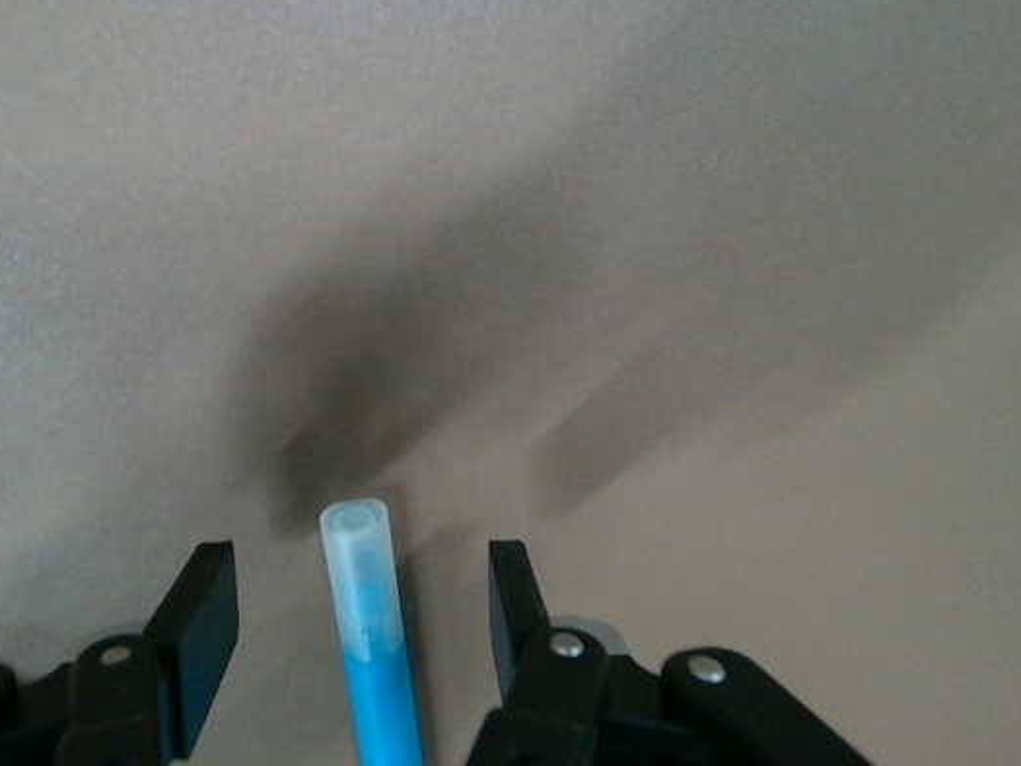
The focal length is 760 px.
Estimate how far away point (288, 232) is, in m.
0.154
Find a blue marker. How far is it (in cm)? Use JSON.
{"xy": [360, 576], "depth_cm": 16.0}
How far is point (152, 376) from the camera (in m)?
0.161
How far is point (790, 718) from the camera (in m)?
0.095
